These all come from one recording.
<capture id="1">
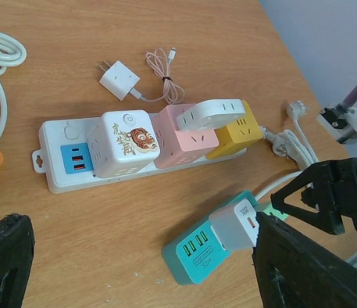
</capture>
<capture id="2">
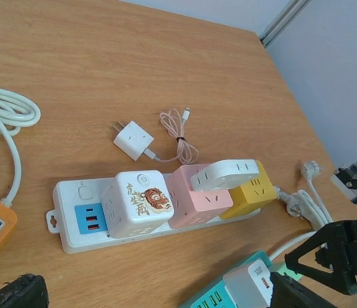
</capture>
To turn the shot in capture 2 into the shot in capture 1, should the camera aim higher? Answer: no
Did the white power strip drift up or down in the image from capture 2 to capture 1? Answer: up
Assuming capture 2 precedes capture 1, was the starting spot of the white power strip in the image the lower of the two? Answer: yes
